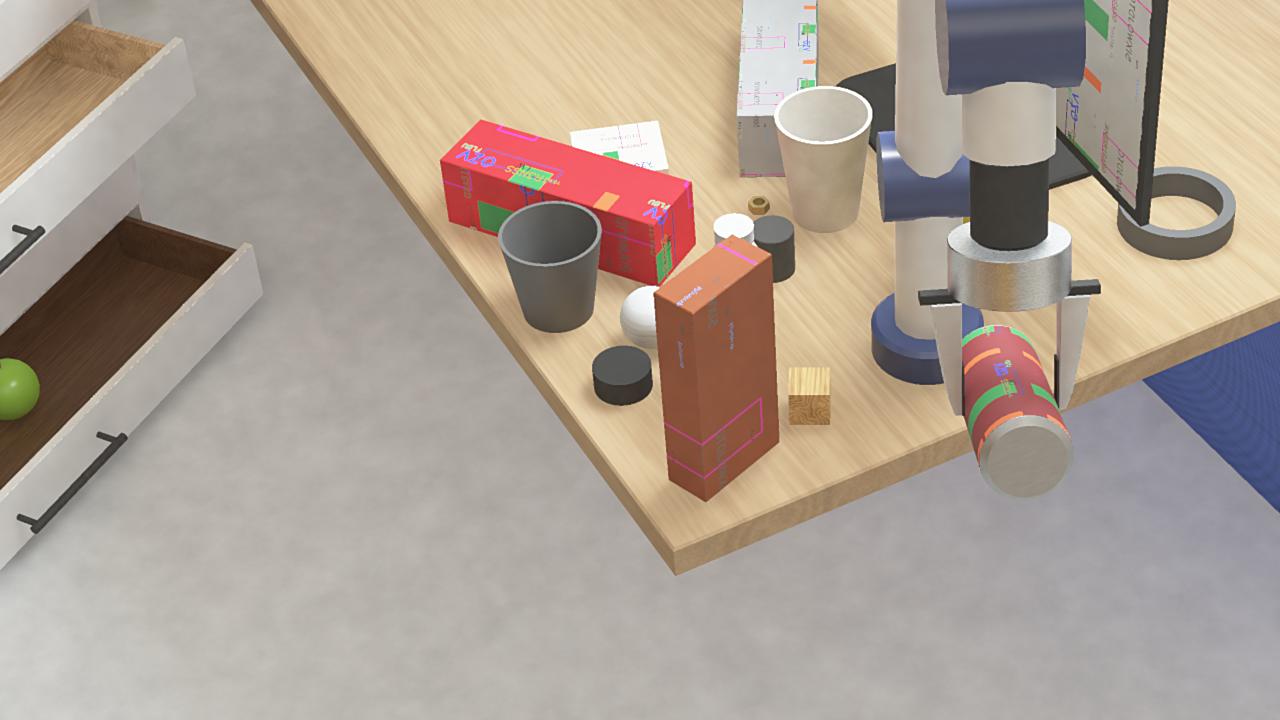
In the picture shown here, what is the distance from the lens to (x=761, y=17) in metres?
2.23

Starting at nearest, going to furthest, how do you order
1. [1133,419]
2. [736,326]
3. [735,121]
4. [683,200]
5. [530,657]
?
1. [736,326]
2. [683,200]
3. [735,121]
4. [530,657]
5. [1133,419]

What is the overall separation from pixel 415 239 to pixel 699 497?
1.41 m

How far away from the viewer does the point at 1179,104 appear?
220.6cm

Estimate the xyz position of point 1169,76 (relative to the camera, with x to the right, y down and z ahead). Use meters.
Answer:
(0.476, -0.255, 2.238)

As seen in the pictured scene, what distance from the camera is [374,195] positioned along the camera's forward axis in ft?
10.82

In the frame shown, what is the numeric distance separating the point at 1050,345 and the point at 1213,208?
0.22 metres

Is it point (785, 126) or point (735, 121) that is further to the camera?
point (735, 121)

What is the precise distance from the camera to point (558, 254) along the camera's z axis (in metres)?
2.05

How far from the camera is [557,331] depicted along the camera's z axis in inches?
79.91

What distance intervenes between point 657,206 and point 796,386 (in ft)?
0.71

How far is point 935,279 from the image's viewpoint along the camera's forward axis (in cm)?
190.2

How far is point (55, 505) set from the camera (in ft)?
9.21

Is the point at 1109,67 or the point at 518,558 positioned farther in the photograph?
the point at 518,558

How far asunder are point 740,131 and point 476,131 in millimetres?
226

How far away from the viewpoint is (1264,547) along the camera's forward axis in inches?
107.01

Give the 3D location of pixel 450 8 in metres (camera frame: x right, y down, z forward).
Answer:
(-0.183, -0.339, 2.400)

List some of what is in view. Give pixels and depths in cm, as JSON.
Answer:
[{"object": "box", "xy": [772, 75], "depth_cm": 216.5}]
